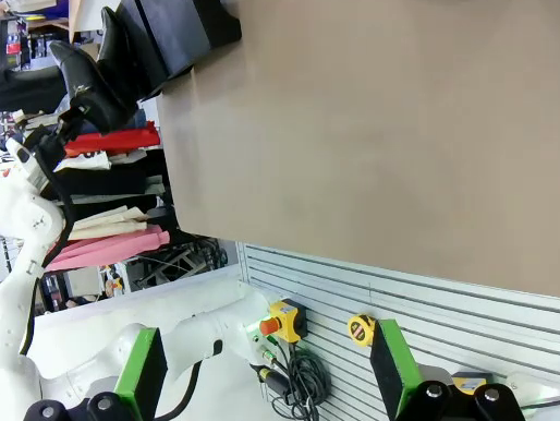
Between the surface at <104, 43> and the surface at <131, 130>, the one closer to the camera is the surface at <104, 43>.
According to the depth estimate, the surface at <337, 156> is 0.51 meters from the camera.
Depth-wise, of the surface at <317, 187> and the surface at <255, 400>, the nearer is the surface at <317, 187>.
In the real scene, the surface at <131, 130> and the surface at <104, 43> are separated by 1.06 meters, point to point.
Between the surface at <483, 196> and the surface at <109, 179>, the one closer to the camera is the surface at <483, 196>.
